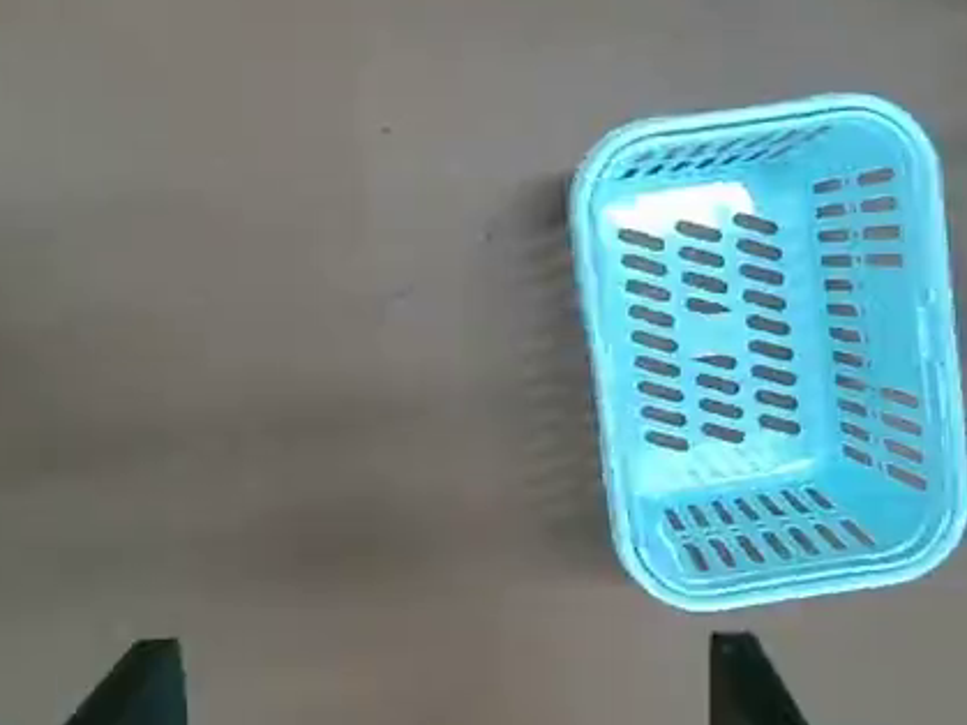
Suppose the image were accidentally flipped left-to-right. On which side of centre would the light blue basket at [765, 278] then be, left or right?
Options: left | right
left
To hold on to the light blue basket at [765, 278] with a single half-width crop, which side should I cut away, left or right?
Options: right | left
left
